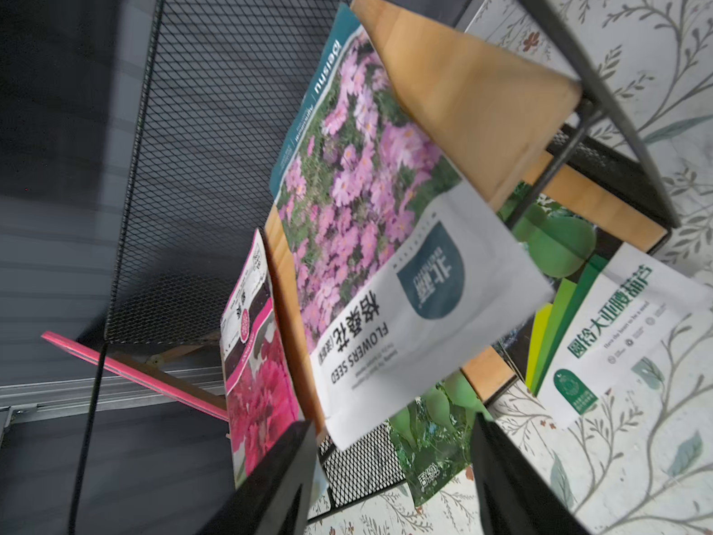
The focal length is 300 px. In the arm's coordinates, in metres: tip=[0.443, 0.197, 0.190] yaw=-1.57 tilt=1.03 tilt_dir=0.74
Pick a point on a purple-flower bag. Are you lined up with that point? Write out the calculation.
Purple-flower bag: pixel (412, 299)
Going straight down, the gripper lands at: (397, 437)
Error right in the image ≈ 0.003 m
Error up in the image ≈ 0.040 m
Image right, in the arm's axes = (cos(yaw), sin(yaw)) = (cos(-1.57), sin(-1.57)) = (0.001, -1.000)
Image up, in the arm's axes = (-sin(yaw), cos(yaw)) = (1.000, 0.001)
Move = error right × image right + error up × image up = 0.003 × (0.001, -1.000) + 0.040 × (1.000, 0.001) = (0.040, -0.003) m
New position = tip + move = (0.443, 0.197) + (0.040, -0.003) = (0.483, 0.194) m
Length of the move = √(0.040² + (-0.003)²) = 0.040 m
Lined up (within 0.02 m)? 0.040 ≥ 0.02, so no
